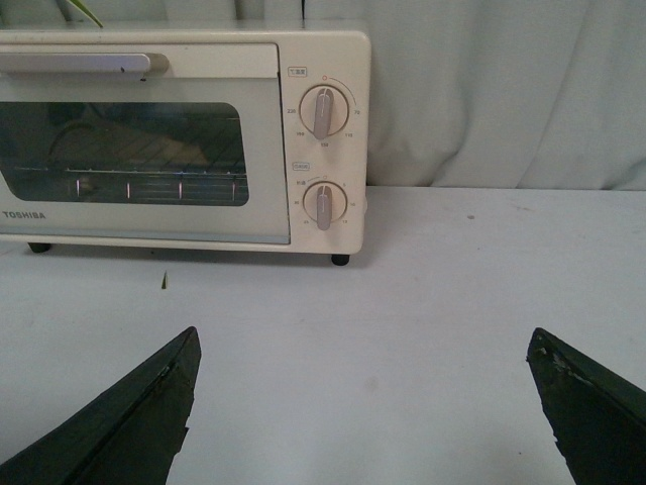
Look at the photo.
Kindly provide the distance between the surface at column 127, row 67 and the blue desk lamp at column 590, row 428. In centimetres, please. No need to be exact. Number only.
Not in this picture.

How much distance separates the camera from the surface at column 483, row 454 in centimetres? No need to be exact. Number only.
23

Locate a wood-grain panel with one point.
Not found.

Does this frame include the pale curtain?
Yep.

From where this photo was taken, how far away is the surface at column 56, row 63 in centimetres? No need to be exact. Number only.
28

